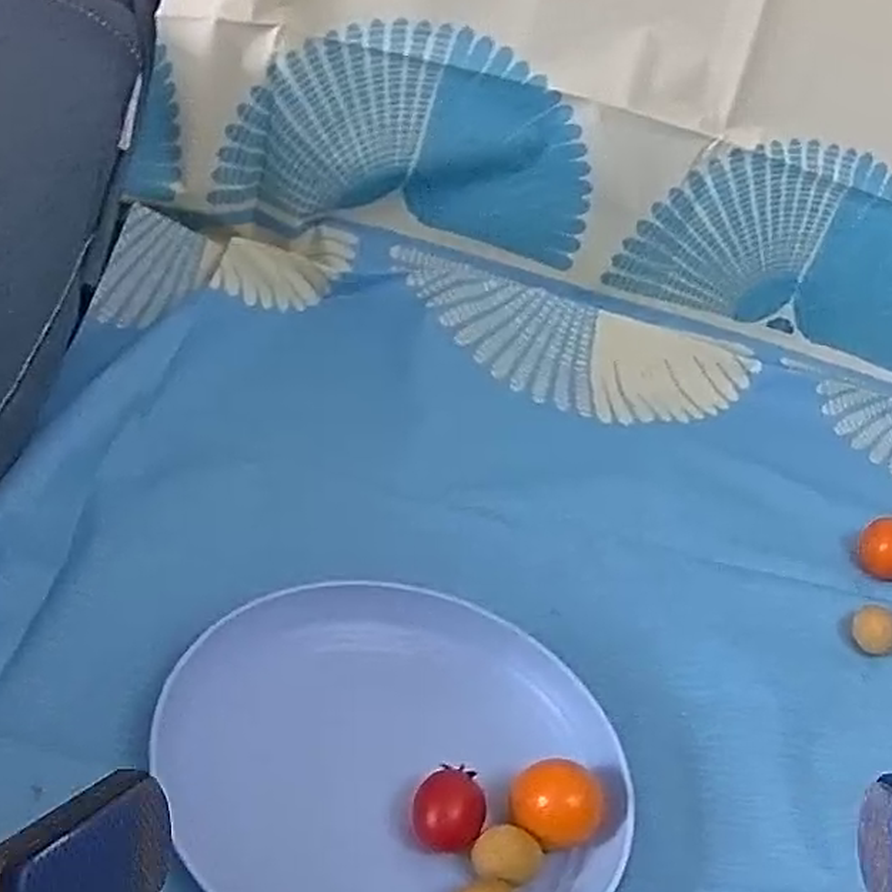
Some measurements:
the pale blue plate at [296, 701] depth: 0.433 metres
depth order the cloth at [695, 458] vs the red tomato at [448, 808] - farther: The cloth
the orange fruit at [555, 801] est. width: 0.040 metres
